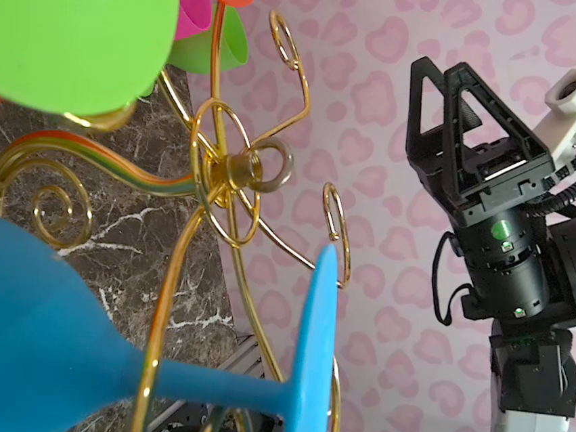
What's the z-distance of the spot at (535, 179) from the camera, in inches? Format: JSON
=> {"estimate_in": 12.9}
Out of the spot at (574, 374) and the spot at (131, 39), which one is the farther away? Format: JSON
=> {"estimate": "spot at (574, 374)"}
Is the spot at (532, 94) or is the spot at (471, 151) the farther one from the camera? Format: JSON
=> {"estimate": "spot at (532, 94)"}
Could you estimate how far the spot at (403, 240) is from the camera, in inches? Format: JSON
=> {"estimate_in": 31.2}
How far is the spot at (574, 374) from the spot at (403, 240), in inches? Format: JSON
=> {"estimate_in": 16.2}
